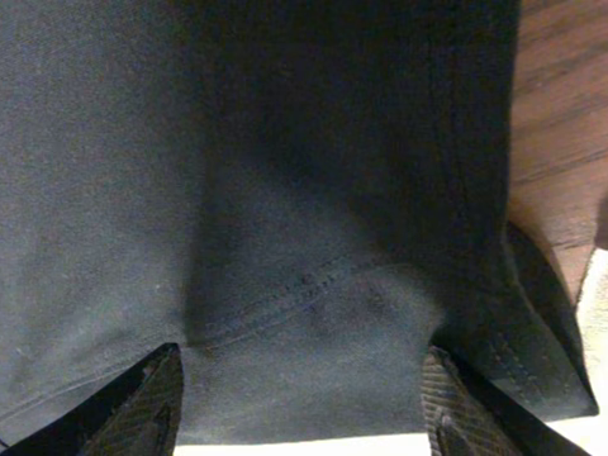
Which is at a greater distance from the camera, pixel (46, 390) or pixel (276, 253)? My answer is pixel (46, 390).
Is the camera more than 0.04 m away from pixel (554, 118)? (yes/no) Yes
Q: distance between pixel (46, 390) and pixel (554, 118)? They're about 0.162 m apart.
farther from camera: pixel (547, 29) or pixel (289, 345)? Pixel (289, 345).
